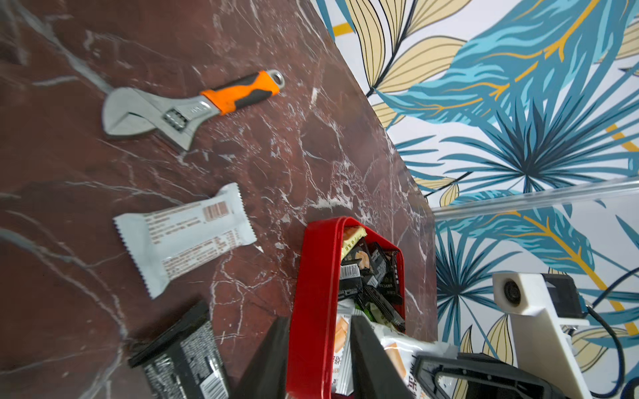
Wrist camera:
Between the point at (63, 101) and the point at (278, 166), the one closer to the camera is the point at (63, 101).
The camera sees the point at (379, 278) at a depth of 350 millimeters.
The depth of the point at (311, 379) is 211 millimeters.
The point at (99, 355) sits 139 millimeters from the camera.
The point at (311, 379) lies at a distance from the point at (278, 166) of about 212 millimeters.
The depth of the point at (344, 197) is 380 millimeters.
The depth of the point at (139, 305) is 157 millimeters.
